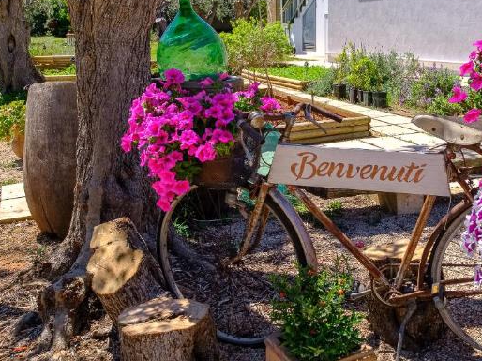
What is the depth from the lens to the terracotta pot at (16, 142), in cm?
628.5
